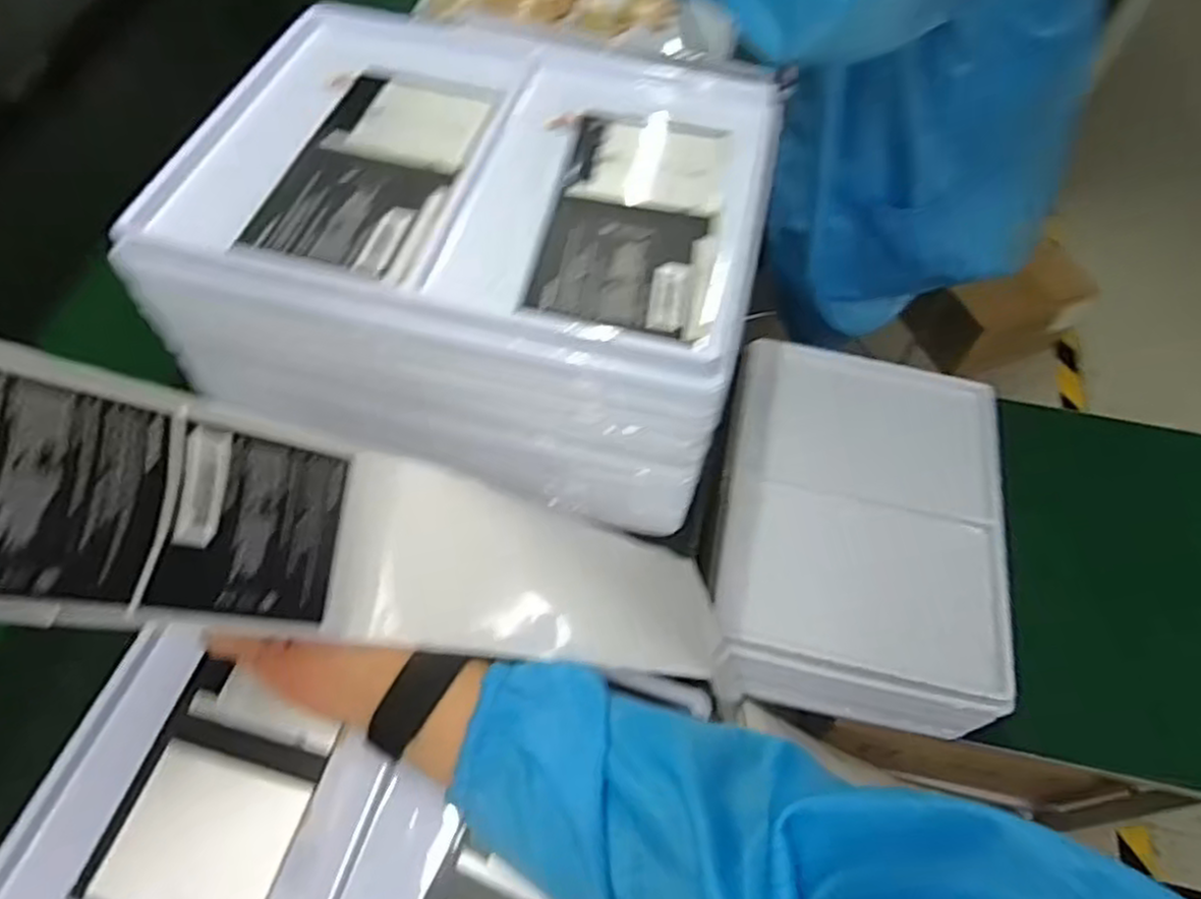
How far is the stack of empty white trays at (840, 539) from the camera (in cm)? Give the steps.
Endpoints: (863, 357), (865, 723)
True size ≈ 33.8 cm
Size in pixels = sqrt((865 - 863)^2 + (723 - 357)^2) = 366 px
Focal length ≈ 750 px
Depth = focal length * true size / size in pixels = 750 * 33.8 / 366 = 69.3 cm
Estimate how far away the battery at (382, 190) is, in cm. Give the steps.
Endpoints: (237, 244), (494, 97)
True size ≈ 17.0 cm
Size in pixels = sqrt((494 - 237)^2 + (244 - 97)^2) = 296 px
Depth = focal length * true size / size in pixels = 750 * 17.0 / 296 = 43.1 cm
